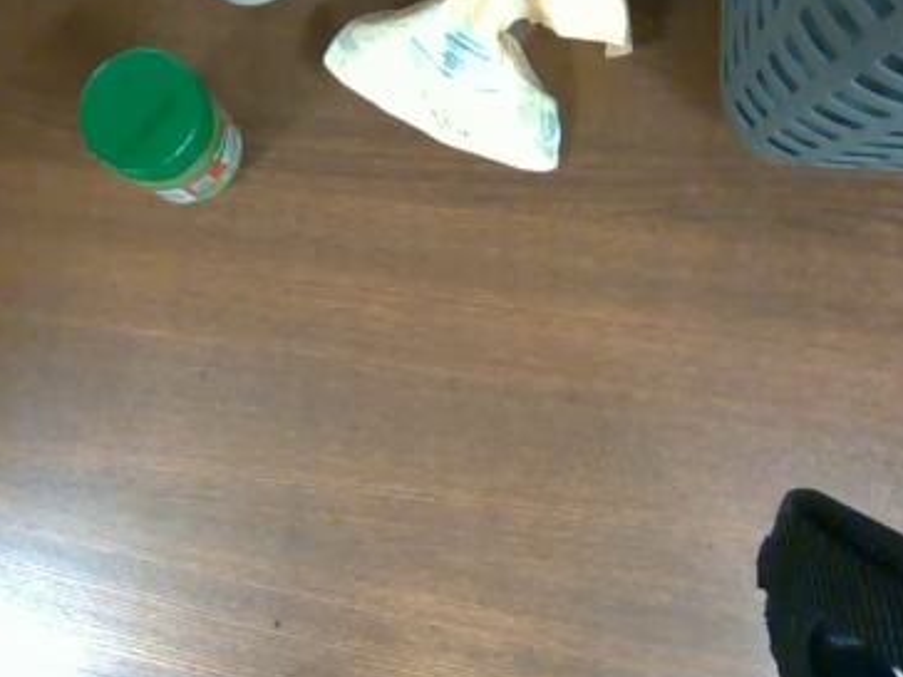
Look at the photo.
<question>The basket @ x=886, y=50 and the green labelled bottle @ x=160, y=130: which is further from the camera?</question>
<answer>the green labelled bottle</answer>
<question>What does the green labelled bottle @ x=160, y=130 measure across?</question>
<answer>about 5.9 centimeters</answer>
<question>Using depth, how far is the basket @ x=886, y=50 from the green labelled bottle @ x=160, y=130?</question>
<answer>about 31.0 centimeters</answer>
